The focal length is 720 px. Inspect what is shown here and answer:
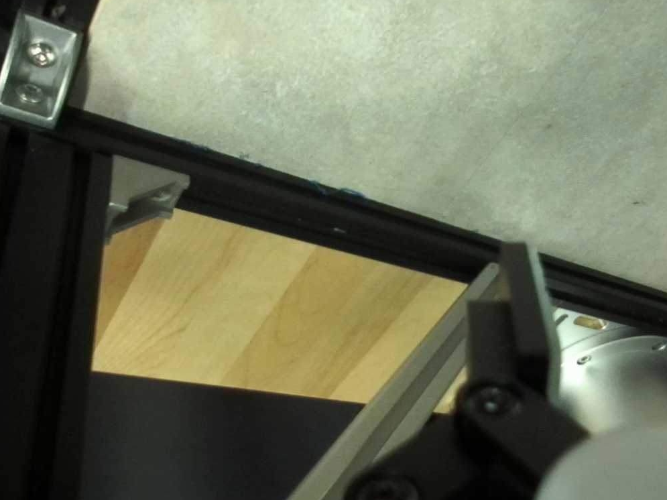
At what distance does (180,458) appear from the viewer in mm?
490

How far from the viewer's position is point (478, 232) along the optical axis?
0.359 metres

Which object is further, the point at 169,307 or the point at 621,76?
the point at 169,307

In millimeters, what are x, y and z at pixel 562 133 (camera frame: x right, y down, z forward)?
(106, -54, 321)

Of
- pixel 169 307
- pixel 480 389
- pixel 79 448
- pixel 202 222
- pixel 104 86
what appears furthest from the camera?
pixel 169 307

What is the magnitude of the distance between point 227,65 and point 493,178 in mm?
135

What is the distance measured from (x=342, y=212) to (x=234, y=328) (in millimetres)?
111

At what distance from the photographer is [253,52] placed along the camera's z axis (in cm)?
26.9

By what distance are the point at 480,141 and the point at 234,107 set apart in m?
0.108

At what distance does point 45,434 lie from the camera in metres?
0.186

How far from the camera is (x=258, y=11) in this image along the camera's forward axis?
258 mm

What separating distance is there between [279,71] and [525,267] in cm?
17.2

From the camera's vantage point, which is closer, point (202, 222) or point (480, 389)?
point (480, 389)

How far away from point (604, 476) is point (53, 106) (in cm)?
22.9

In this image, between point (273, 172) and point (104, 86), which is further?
point (273, 172)

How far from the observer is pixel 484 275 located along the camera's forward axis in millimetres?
348

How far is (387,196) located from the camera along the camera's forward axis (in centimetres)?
33.0

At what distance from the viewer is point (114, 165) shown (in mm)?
263

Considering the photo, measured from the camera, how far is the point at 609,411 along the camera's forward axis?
0.434m

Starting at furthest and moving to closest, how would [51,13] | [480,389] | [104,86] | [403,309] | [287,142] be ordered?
[403,309], [287,142], [104,86], [51,13], [480,389]

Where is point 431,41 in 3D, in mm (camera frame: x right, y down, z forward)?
(38, -82, 276)

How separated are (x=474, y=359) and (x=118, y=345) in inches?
11.52

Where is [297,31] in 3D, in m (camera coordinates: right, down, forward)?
(-0.012, -0.080, 0.266)
